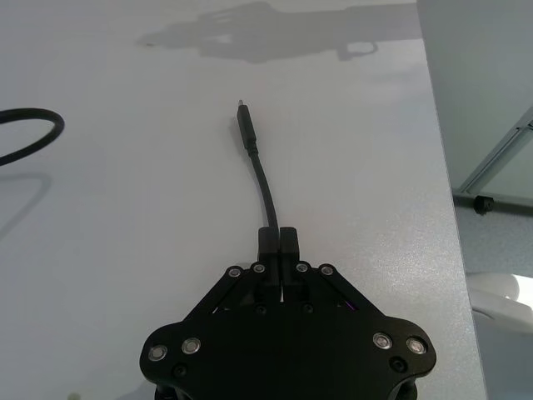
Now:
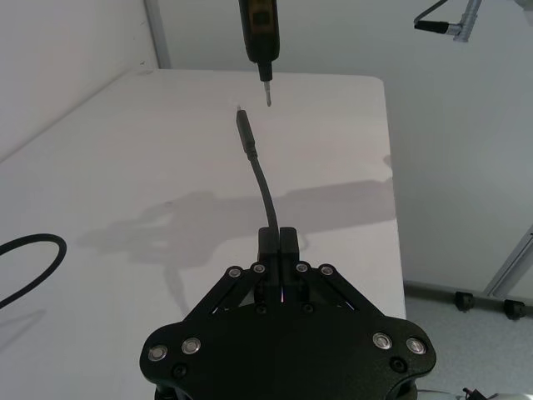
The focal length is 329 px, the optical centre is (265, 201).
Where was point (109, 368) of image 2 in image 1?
[101, 214]
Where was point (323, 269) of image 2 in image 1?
on the gripper
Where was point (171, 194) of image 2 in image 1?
[152, 36]
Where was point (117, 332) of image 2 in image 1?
[106, 177]
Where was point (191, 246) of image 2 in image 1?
[185, 89]
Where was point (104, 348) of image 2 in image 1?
[92, 194]
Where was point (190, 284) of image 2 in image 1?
[189, 128]
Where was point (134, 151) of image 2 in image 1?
out of view
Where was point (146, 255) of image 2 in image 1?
[130, 99]
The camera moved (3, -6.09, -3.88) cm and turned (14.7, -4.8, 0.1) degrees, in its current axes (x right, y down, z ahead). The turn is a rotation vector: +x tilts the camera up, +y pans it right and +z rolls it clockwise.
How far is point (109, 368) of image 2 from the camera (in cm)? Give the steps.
Match in image 1: (101, 214)
Lens distortion: small
With the camera's turn undone = (101, 214) rotated by (-14.7, 4.8, -0.1) degrees = (128, 299)
Parallax in y = 299 - 368 = -69 px
Pixels from centre = 299 - 201 = 98 px
Depth = (focal length * move down - pixels from centre * move ahead) / parallax = (329 * (-6.09) - 98 * (-3.88)) / (-69) = (-2003.61 - (-380.24)) / (-69) = -1623.37 / (-69) = 23.5 cm
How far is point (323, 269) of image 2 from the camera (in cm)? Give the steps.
Match in image 1: it moves with the camera, so can't triangulate
Depth ~ 15.2 cm
